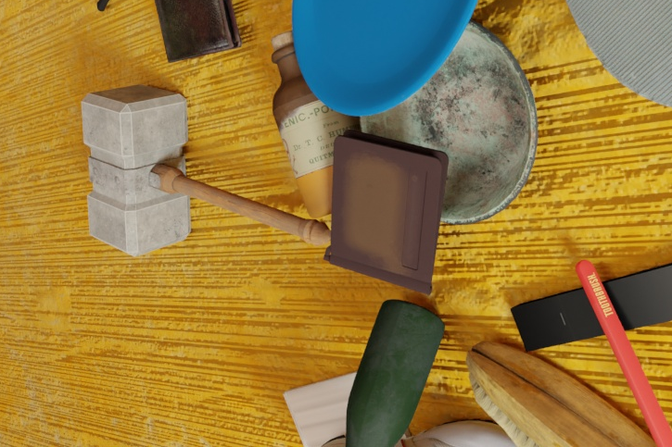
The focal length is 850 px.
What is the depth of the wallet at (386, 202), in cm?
64.9
